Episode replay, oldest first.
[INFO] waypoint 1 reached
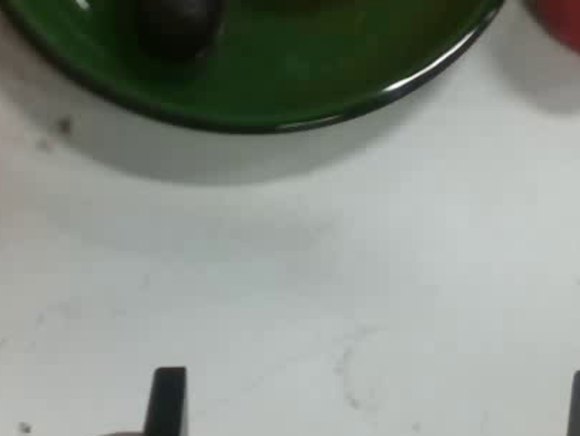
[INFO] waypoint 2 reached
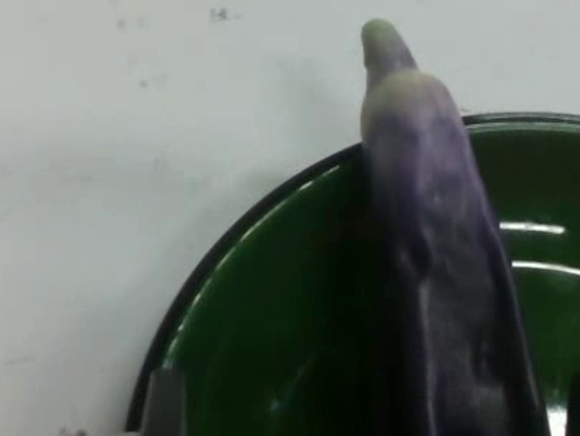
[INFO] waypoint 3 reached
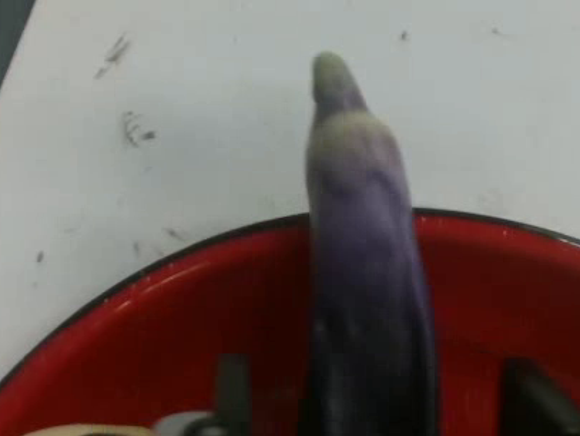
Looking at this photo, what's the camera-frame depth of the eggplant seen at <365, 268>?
Approx. 20 centimeters.
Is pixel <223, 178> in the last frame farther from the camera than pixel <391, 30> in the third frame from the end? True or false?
False.
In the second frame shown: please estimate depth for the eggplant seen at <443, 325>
Approx. 21 centimeters.
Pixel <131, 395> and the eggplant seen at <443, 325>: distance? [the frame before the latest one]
Approx. 10 centimeters.
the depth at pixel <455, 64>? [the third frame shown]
Approx. 30 centimeters.
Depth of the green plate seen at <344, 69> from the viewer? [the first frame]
Approx. 34 centimeters.
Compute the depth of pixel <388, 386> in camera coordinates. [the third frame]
Approx. 19 centimeters.
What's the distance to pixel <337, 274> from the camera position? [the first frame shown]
Approx. 33 centimeters.
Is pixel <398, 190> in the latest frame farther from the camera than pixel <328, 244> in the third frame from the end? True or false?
False.
